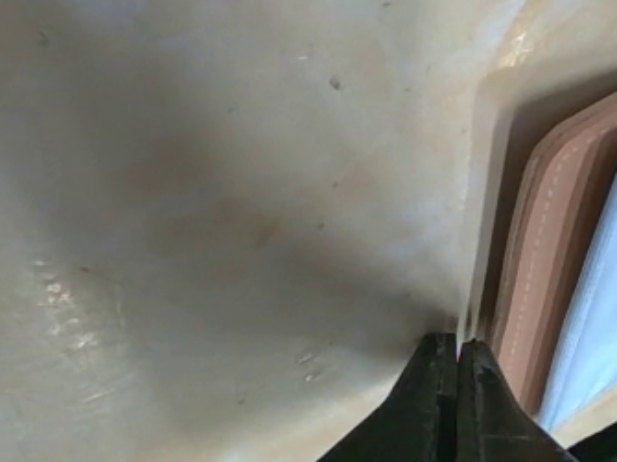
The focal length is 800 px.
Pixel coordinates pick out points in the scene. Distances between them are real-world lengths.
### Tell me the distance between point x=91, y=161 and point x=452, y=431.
About 53 millimeters

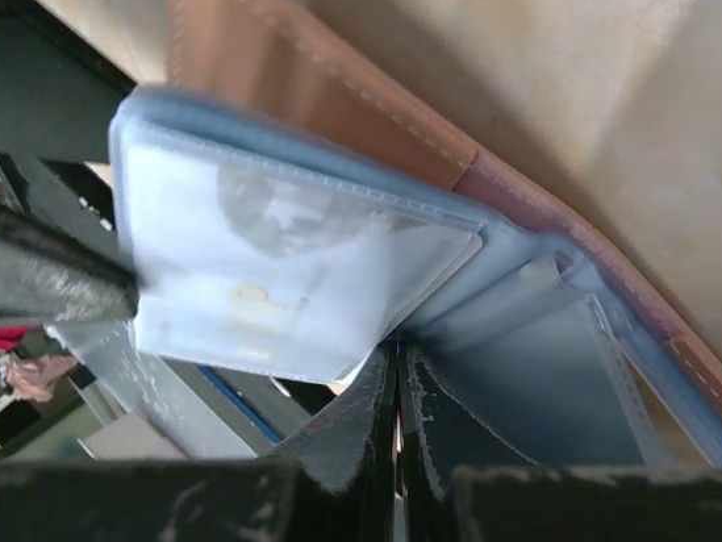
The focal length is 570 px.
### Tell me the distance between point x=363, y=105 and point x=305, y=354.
About 70 millimeters

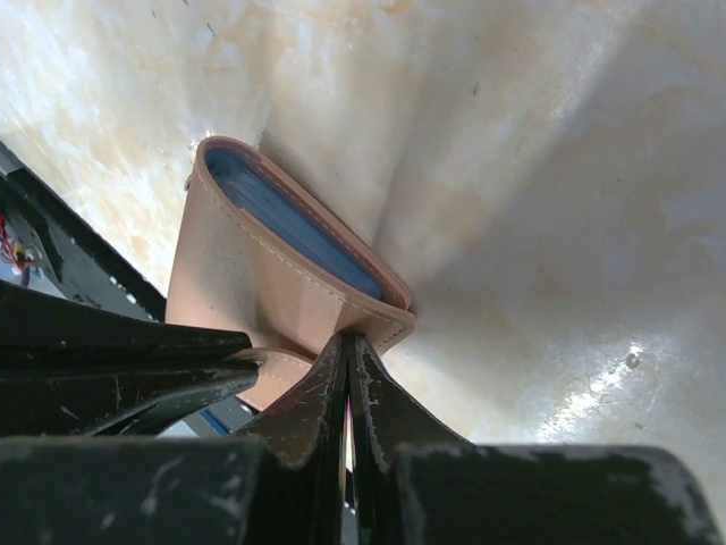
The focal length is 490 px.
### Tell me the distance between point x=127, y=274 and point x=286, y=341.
About 206 millimeters

